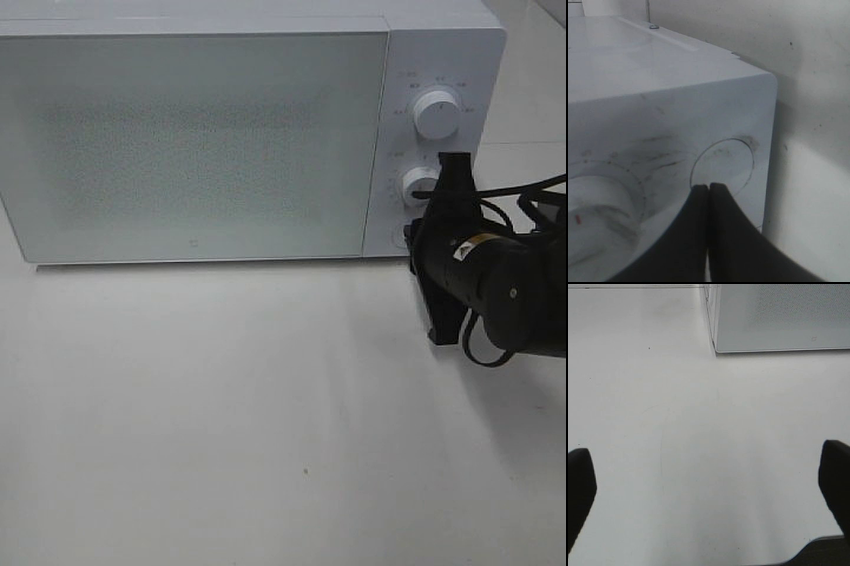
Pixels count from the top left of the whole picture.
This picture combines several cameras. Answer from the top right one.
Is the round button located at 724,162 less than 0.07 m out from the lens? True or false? False.
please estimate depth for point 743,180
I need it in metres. 0.151
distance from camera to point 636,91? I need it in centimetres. 10.7
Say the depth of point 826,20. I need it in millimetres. 128
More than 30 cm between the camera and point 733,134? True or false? False.
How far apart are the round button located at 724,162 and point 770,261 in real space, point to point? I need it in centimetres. 7.3
